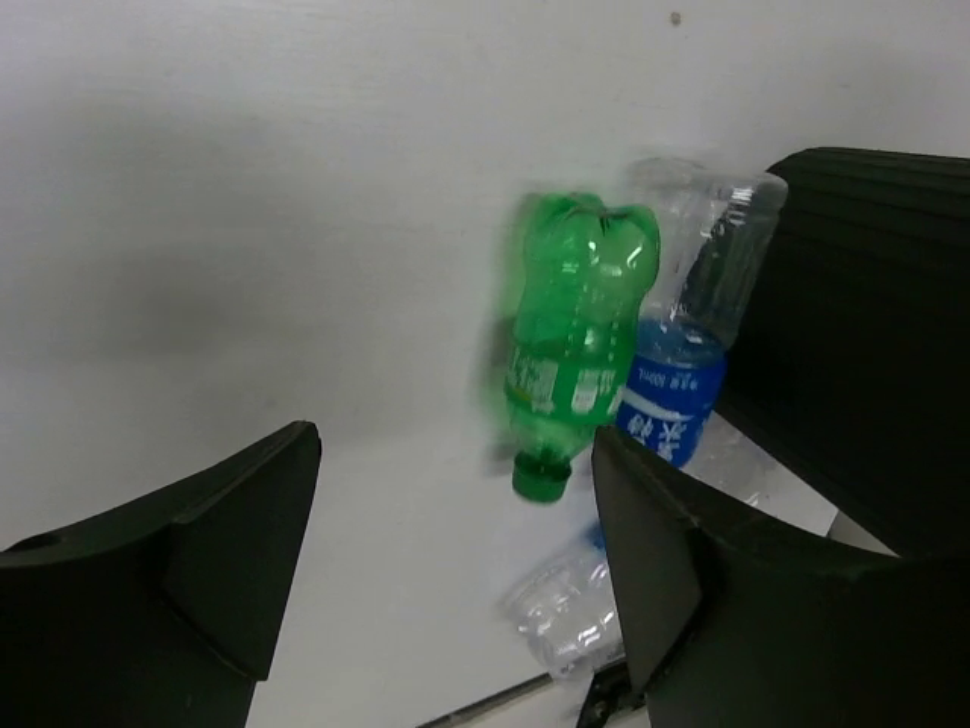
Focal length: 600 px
left or right for the blue label at x=669, y=398
Right
Teleop check — nudging the hand 10 cm forward, would it still be short of the blue-labelled bottle?
Yes
The blue-labelled bottle is to the right of the end effector, true?
Yes
